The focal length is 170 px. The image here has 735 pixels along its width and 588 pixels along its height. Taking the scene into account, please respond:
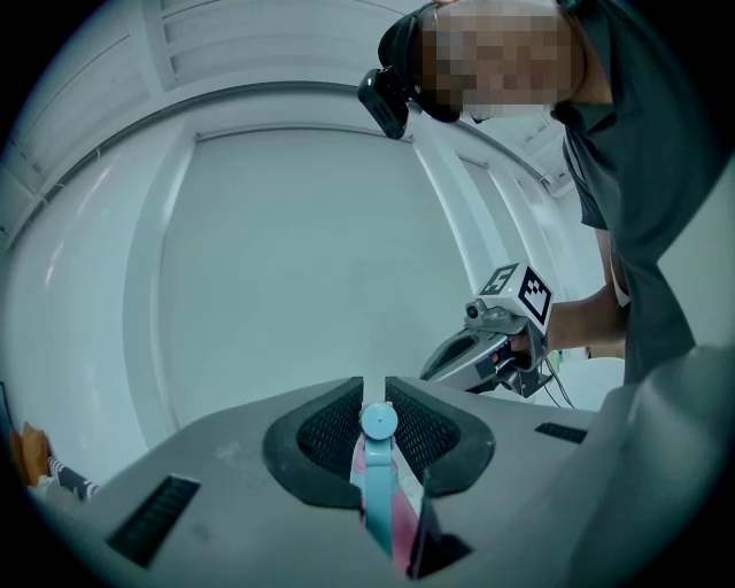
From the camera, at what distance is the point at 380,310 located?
0.707 meters

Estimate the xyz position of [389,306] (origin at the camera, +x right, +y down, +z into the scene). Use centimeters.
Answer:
(8.9, 5.0, 72.4)

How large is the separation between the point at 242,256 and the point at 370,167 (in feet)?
2.722

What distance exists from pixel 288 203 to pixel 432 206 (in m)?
0.805

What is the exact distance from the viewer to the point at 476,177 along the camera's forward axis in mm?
1262

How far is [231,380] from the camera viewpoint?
18.75 inches

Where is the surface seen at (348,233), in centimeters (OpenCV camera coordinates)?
(-8.8, -26.7, 73.8)

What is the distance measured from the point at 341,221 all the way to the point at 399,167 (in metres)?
0.616

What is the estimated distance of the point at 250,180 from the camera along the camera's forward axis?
646 mm

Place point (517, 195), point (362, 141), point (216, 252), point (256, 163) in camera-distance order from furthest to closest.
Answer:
point (517, 195)
point (362, 141)
point (256, 163)
point (216, 252)

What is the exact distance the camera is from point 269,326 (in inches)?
22.11

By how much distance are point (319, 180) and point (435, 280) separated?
2.508 ft

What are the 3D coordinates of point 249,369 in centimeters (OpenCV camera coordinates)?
(-41.4, 26.2, 50.8)

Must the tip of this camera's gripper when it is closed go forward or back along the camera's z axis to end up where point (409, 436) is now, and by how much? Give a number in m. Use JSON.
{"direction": "back", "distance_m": 0.033}

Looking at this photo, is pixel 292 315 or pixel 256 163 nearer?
pixel 292 315

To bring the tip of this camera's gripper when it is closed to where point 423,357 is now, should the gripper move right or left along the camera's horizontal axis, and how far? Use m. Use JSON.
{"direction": "right", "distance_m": 0.233}

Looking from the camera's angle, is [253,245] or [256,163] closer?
[253,245]

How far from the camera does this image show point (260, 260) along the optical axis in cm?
59.8

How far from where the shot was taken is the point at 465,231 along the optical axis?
863mm

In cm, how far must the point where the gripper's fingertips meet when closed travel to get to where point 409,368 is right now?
65.9

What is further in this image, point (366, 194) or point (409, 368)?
point (366, 194)

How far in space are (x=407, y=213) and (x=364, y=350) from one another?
0.729m

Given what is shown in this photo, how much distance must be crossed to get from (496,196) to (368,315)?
171.0 cm

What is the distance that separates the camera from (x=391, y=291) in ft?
2.432

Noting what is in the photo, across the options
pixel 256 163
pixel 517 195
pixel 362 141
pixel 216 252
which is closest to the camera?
pixel 216 252

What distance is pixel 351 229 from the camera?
748 mm

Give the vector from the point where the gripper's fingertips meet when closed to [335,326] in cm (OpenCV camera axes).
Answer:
(-13.0, 6.9, 52.7)
